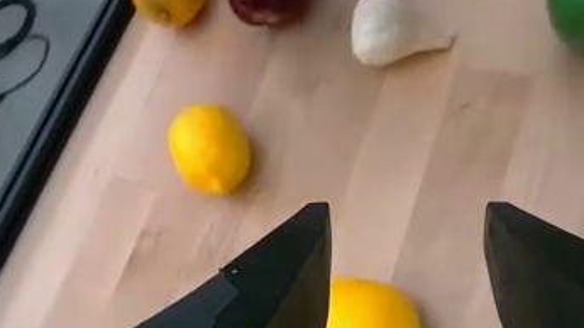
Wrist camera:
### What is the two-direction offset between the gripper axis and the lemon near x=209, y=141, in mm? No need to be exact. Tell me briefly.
The gripper should go 106 mm left and 64 mm down.

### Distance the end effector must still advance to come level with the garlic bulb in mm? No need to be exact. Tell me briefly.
About 251 mm.

